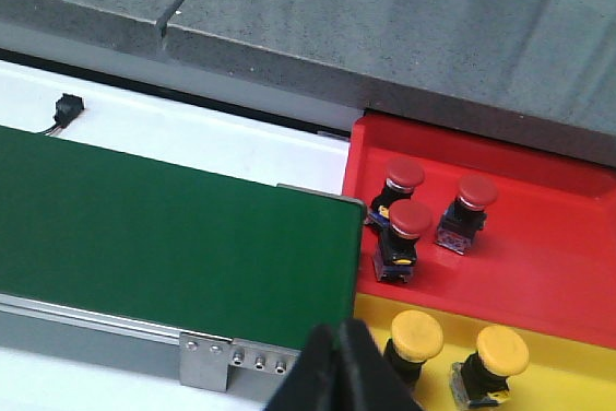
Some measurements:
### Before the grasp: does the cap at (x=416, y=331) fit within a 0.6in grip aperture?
No

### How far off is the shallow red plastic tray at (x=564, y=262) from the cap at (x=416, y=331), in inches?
Approximately 10.1in.

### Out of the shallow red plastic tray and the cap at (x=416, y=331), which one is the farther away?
The farther one is the shallow red plastic tray.

